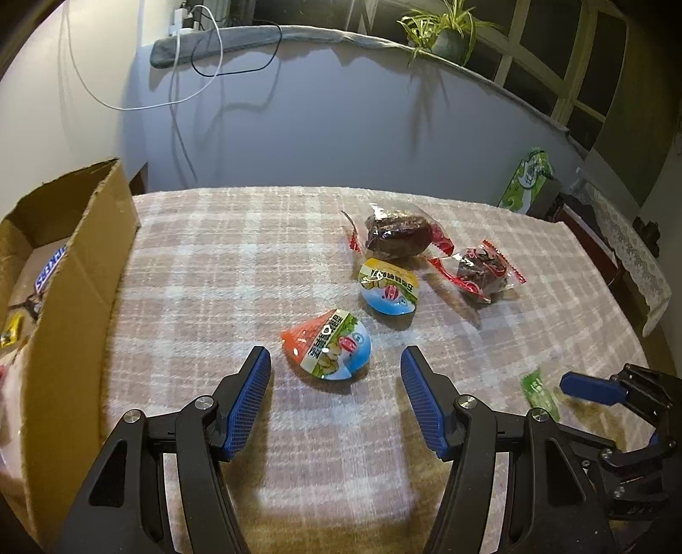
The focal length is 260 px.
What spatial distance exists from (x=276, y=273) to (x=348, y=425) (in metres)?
0.10

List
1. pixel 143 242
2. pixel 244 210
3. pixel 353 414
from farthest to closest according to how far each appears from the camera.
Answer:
pixel 244 210
pixel 143 242
pixel 353 414

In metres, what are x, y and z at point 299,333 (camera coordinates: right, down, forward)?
(-0.018, 0.025, 0.128)

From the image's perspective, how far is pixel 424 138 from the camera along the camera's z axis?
0.61 m

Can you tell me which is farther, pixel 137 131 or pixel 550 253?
pixel 137 131

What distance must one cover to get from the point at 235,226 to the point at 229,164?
20.02 inches

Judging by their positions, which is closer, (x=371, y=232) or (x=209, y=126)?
(x=371, y=232)

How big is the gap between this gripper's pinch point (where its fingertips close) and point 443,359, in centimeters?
6.9

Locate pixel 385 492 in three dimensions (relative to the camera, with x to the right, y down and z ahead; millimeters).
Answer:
(23, 98, 93)

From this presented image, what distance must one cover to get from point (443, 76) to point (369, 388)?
0.71 m

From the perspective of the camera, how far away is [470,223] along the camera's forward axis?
0.25m

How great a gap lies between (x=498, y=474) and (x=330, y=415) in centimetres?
10.7

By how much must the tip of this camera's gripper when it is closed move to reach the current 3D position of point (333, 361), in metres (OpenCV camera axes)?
(-0.001, 0.001, -0.012)

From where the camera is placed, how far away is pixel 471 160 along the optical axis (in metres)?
0.67

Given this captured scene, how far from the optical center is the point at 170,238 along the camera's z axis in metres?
0.17

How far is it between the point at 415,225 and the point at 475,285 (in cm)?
5.9

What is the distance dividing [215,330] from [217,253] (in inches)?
2.39

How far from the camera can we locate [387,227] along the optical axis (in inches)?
6.73

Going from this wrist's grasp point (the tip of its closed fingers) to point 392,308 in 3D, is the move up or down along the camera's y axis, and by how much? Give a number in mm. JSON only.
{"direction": "up", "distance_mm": 20}

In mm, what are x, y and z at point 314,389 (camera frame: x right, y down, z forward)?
(-11, 53, 124)

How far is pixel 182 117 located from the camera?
448mm

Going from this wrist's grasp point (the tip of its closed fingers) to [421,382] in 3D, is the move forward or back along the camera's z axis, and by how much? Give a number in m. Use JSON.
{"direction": "back", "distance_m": 0.042}

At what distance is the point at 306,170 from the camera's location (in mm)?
639

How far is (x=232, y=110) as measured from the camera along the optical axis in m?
0.47

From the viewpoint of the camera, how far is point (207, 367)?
120 millimetres

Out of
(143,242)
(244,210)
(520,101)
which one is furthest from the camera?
(520,101)

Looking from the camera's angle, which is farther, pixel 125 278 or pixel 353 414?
pixel 125 278
